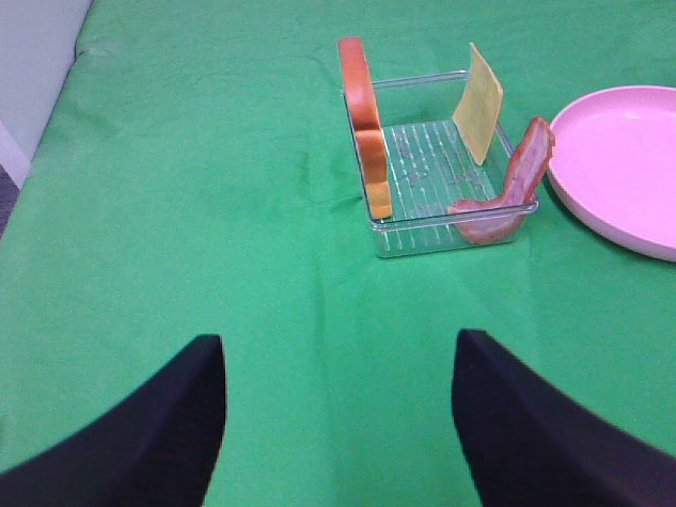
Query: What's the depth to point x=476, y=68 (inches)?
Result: 19.1 inches.
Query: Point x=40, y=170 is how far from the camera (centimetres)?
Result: 54.2 centimetres.
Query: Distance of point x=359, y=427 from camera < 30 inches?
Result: Yes.
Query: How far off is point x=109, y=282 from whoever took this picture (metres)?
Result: 0.447 metres.
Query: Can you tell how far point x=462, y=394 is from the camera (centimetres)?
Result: 11.5 centimetres.
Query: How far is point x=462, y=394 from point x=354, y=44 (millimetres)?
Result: 355 millimetres.
